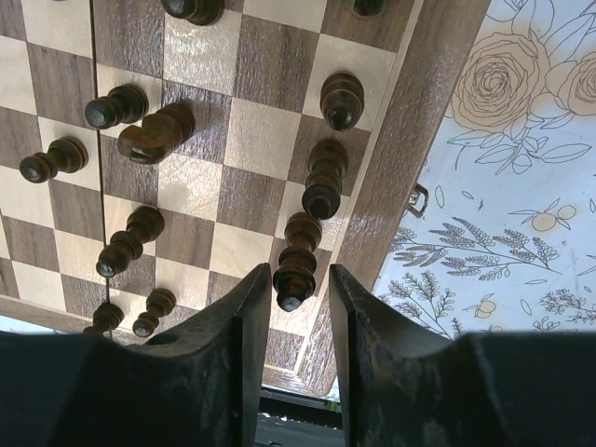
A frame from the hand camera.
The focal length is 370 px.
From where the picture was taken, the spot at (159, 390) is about 4.8 cm away.
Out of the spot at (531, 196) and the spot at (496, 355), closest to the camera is the spot at (496, 355).
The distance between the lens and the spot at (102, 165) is 17.2 cm.
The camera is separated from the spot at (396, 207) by 16.6 cm.
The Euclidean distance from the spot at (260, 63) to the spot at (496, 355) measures 13.8 cm.
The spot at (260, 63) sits 14.3 cm from the camera.
